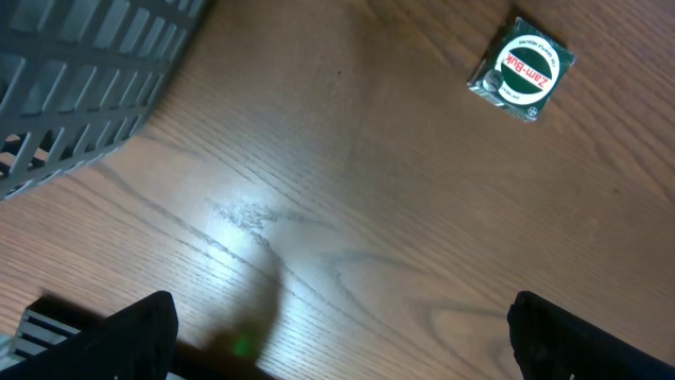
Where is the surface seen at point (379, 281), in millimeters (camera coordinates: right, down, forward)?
(43, 94, 353)

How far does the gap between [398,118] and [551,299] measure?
10.06 inches

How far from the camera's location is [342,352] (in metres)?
0.371

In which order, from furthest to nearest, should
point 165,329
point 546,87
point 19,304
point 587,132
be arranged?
point 19,304 → point 587,132 → point 546,87 → point 165,329

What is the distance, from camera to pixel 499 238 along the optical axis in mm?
345

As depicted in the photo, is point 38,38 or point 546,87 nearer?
point 38,38

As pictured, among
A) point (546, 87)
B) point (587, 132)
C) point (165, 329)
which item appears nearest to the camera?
point (165, 329)

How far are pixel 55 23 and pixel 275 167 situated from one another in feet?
0.666

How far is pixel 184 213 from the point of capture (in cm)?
33.2

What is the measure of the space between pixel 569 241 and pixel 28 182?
43.6cm

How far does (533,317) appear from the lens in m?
0.081

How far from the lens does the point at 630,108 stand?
31.9cm

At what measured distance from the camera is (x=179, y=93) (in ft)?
1.008

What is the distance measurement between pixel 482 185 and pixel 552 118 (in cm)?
8.9

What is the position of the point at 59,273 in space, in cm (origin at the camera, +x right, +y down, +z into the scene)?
(-27.7, 8.3, 34.2)

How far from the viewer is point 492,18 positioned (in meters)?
0.299

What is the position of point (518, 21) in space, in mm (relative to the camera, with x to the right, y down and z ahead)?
(148, -138, 279)

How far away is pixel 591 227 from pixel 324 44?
32.0 centimetres

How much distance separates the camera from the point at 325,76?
1.007 feet

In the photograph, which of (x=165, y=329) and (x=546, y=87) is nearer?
(x=165, y=329)

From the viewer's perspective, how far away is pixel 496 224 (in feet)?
1.122

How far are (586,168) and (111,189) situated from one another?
0.457 metres
